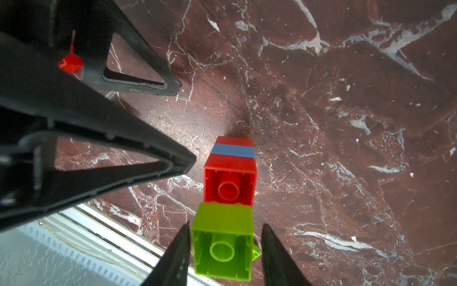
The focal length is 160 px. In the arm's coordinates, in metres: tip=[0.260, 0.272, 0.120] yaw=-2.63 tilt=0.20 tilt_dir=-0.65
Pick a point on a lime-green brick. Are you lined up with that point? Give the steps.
Lime-green brick: at (222, 238)
Where the gripper would land: (225, 232)
Gap right in the image ~ -0.002 m
Gap up in the image ~ 0.005 m, after correcting for the viewing angle (in raw pixels, the point is below the landing spot)
Image right, in the arm's axes = (cos(yaw), sin(yaw)) = (cos(-2.63), sin(-2.63)) = (-0.872, -0.490)
Image up, in the arm's axes = (-sin(yaw), cos(yaw)) = (0.490, -0.872)
Move = gap right * image right + gap up * image up = -0.002 * (-0.872, -0.490) + 0.005 * (0.490, -0.872) = (0.004, -0.003) m
Target = tip + move = (0.260, 0.272) + (0.004, -0.003) = (0.264, 0.269) m
Distance to move = sqrt(0.004**2 + (-0.003)**2) = 0.005 m
Lined up (within 0.02 m)? 0.005 < 0.02, so yes
